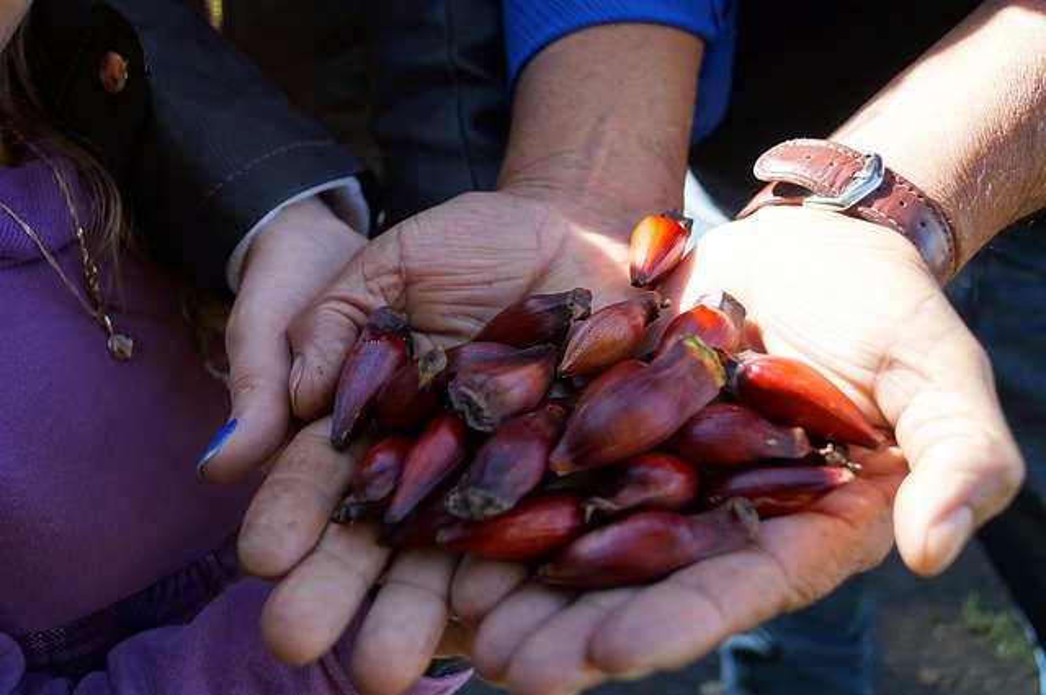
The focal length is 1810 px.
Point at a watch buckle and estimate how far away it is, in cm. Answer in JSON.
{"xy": [852, 188], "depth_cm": 51.6}
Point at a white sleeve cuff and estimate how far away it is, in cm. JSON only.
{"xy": [334, 198], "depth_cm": 59.4}
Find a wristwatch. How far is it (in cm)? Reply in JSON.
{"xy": [855, 195], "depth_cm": 51.5}
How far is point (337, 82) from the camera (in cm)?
68.1
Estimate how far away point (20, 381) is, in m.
0.505
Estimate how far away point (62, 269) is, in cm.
52.9
